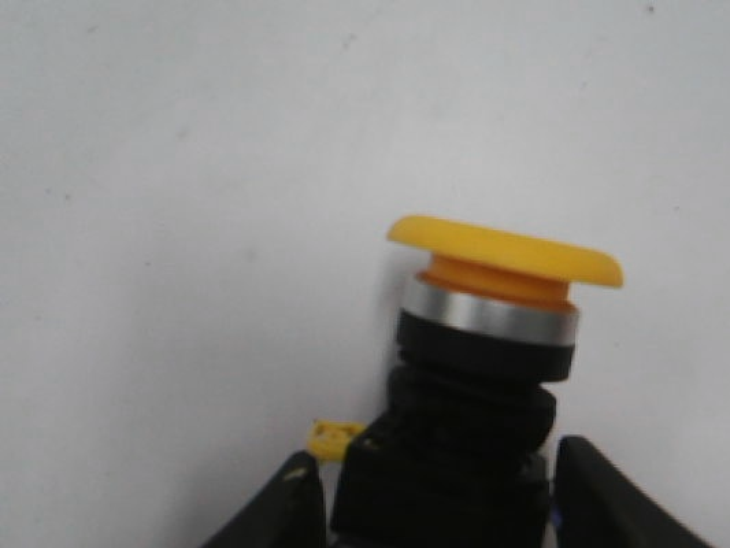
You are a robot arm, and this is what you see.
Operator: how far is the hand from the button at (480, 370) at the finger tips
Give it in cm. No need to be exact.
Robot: roughly 3 cm
